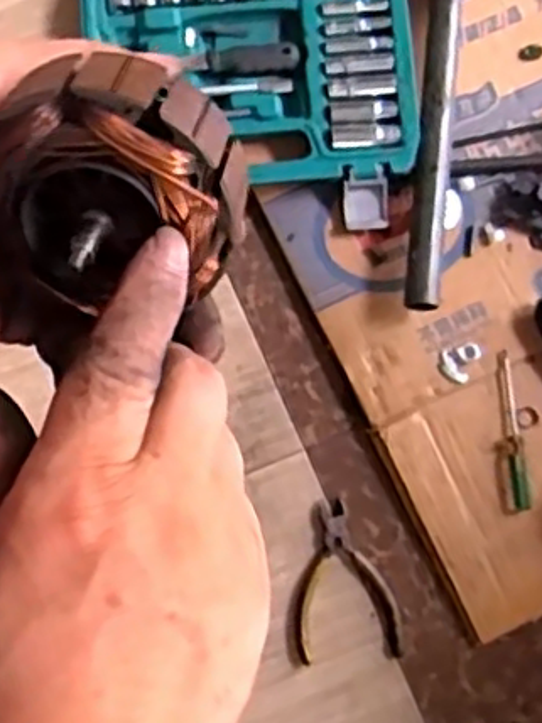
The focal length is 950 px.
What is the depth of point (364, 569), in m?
0.696
